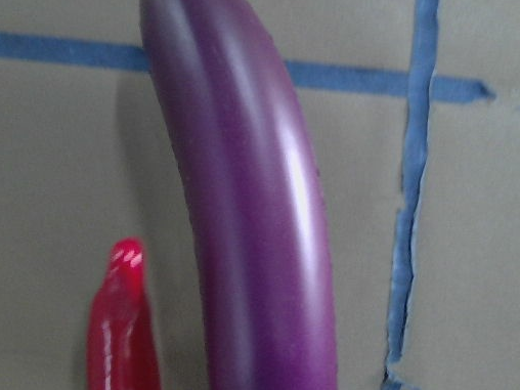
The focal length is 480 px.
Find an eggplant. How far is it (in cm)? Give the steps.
Pixel: (226, 96)
Endpoints: (193, 227), (324, 203)
Span in pixels = √((324 - 193)² + (227 - 203)²) = 133 px
Physical span ≈ 3.8 cm
Depth = focal length × physical span / span in pixels = 480 × 3.8 / 133 = 13.7 cm
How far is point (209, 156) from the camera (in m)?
0.132
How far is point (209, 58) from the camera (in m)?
0.133
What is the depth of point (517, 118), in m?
0.187
